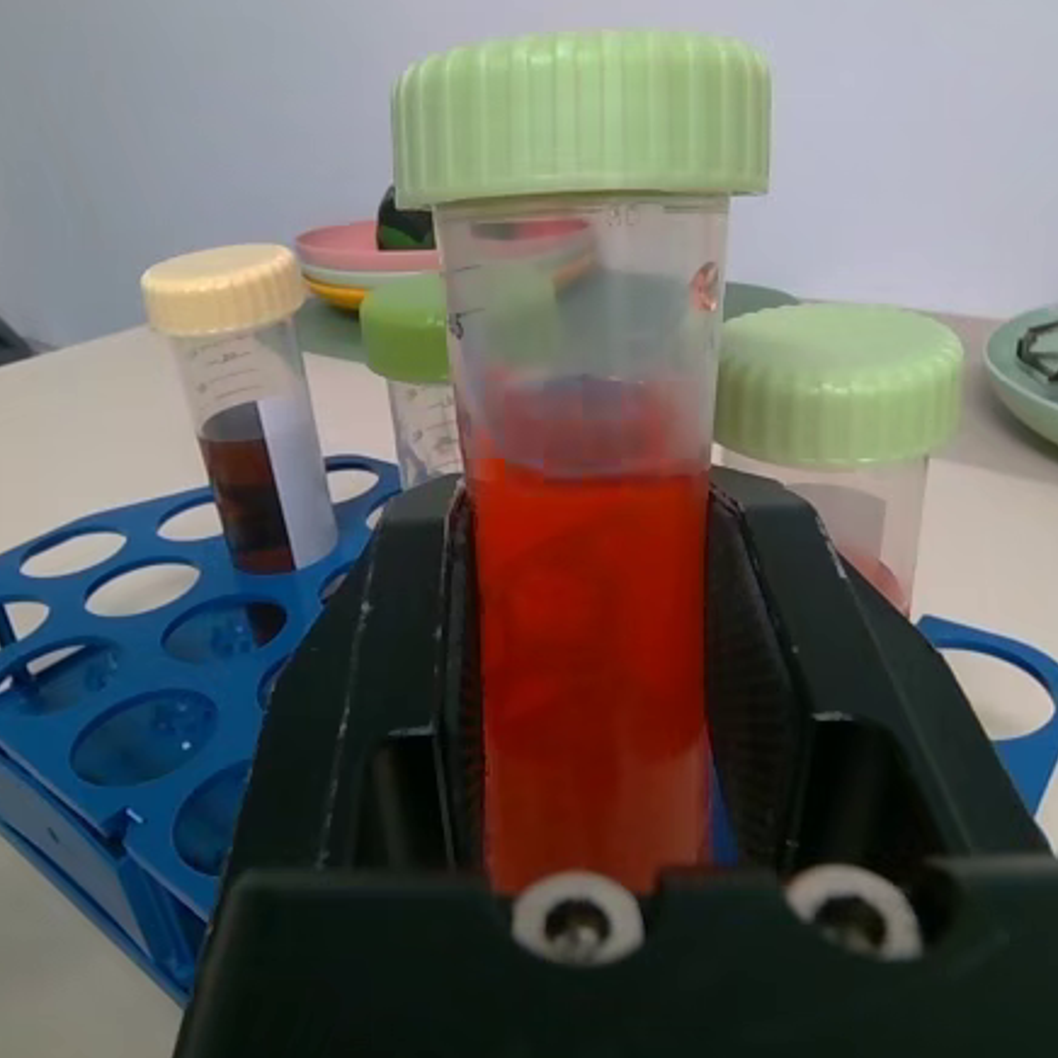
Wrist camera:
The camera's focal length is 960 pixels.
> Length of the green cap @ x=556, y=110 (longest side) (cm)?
3.1 centimetres.
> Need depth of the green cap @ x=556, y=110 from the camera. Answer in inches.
2.8 inches.
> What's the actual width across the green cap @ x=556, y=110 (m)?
0.011 metres.
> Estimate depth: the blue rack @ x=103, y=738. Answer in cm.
19.0 centimetres.
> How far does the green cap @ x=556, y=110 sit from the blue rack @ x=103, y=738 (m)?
0.164 metres.
